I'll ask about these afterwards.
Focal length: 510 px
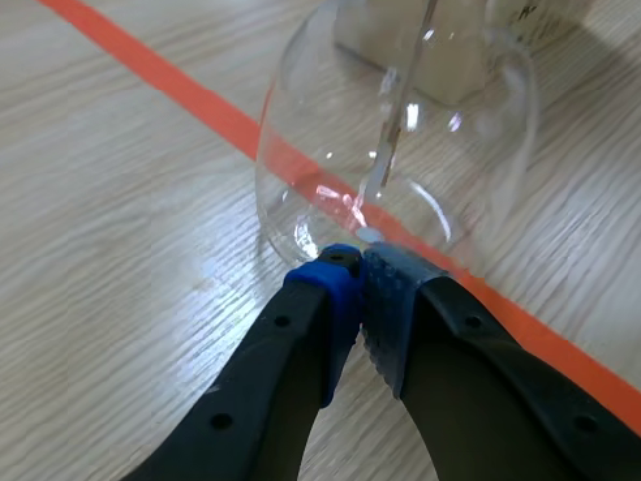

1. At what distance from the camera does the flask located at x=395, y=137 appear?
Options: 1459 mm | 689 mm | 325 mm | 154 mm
154 mm
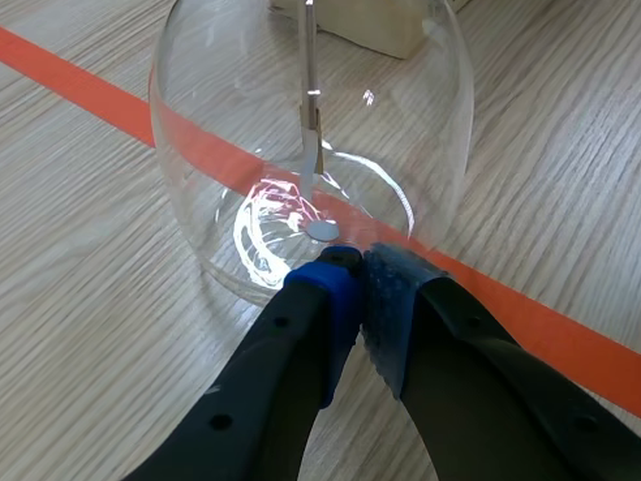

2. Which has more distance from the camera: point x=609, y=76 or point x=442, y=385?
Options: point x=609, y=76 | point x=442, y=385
point x=609, y=76
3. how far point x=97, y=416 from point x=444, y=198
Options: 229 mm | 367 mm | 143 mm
143 mm
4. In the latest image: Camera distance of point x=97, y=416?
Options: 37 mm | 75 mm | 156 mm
156 mm
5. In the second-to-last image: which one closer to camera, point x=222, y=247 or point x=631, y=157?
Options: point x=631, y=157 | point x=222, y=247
point x=222, y=247
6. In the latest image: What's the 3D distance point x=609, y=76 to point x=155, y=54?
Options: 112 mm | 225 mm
225 mm
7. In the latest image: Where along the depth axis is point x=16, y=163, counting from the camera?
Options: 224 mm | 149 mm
224 mm
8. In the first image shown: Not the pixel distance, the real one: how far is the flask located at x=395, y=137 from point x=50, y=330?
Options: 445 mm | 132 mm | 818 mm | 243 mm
132 mm
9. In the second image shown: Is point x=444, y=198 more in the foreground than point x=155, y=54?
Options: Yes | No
Yes
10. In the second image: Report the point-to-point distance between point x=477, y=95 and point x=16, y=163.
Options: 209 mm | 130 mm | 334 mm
209 mm
